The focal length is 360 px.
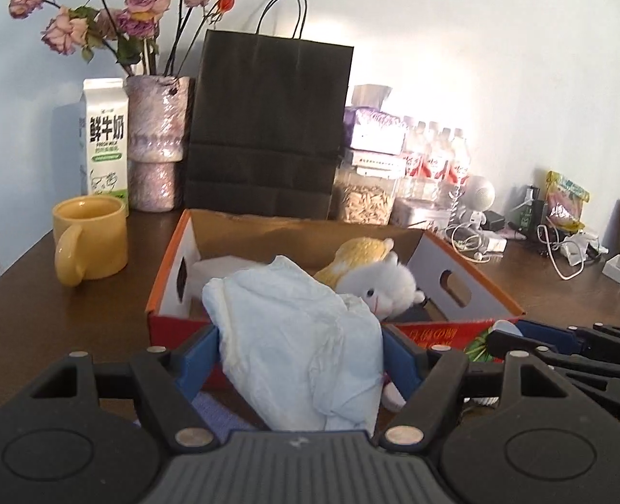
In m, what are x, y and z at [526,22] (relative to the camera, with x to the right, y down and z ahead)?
(0.543, -0.562, 0.634)

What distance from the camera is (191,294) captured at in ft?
1.151

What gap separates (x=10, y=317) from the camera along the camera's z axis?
0.882 ft

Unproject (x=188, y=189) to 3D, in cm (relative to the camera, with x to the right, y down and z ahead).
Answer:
(-20.9, -10.7, 58.9)

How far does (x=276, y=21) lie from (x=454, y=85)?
0.403 meters

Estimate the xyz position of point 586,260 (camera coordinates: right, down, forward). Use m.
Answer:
(0.722, 0.027, 0.733)

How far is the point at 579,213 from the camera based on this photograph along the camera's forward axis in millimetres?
836

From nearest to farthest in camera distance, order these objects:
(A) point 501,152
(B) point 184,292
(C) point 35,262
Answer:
(B) point 184,292 → (C) point 35,262 → (A) point 501,152

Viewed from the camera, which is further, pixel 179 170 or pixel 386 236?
pixel 179 170

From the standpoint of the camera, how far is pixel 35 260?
37.3 centimetres

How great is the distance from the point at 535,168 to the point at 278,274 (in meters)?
0.915

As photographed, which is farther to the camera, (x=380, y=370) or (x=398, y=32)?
(x=398, y=32)

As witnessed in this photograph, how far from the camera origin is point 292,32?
0.600m

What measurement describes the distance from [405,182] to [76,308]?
2.005ft

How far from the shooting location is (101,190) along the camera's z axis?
0.503 meters

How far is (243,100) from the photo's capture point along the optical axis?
0.547m

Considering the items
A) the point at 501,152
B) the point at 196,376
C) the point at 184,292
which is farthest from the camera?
the point at 501,152

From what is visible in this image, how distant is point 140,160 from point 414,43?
23.00 inches

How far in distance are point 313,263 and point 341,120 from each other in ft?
0.837

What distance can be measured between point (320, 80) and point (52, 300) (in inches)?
19.86

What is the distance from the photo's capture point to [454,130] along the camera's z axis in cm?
71.4

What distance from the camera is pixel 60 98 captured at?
567mm

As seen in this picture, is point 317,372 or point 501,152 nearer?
point 317,372
